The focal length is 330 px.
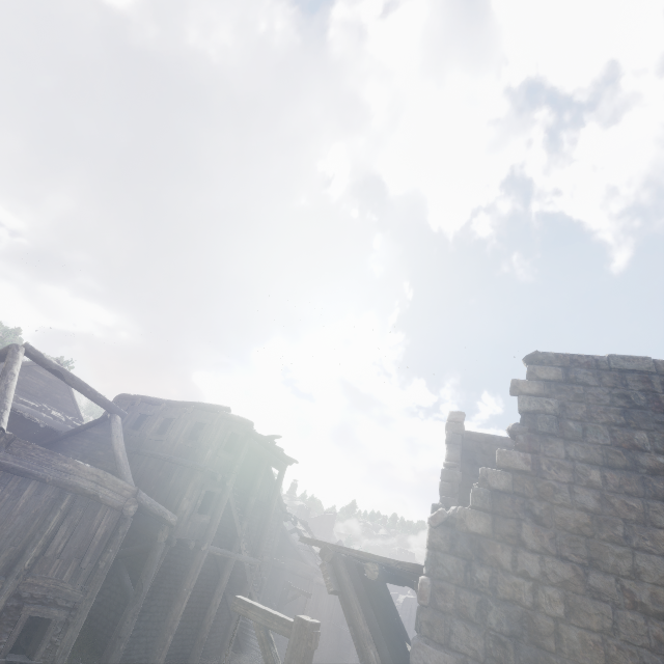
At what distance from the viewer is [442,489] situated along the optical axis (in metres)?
9.55

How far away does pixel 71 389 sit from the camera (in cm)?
2655

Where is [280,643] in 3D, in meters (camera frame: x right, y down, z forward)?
(-3.42, 20.75, 22.09)

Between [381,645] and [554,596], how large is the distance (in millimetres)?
3449

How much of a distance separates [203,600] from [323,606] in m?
11.6

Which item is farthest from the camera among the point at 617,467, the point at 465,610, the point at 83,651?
the point at 83,651

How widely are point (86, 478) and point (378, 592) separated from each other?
9.52 metres

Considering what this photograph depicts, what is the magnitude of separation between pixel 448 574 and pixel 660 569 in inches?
123

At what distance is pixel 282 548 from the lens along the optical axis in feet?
86.2

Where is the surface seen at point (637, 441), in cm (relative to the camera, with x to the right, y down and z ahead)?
(565, 203, 614)

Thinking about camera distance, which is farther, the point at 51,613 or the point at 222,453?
the point at 222,453

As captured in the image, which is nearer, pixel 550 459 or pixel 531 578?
pixel 531 578

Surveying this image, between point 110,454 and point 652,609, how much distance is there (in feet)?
54.2

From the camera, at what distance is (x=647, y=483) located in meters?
5.74

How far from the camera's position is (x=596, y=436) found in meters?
6.38

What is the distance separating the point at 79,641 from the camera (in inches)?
527

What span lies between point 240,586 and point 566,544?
19563mm

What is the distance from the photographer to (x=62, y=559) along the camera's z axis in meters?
9.91

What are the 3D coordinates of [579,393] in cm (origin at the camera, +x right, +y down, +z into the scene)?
(516, 129, 692)

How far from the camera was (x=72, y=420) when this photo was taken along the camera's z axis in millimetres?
24641

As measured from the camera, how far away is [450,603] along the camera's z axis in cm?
552

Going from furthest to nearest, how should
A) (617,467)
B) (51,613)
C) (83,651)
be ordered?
1. (83,651)
2. (51,613)
3. (617,467)

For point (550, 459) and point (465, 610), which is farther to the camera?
point (550, 459)
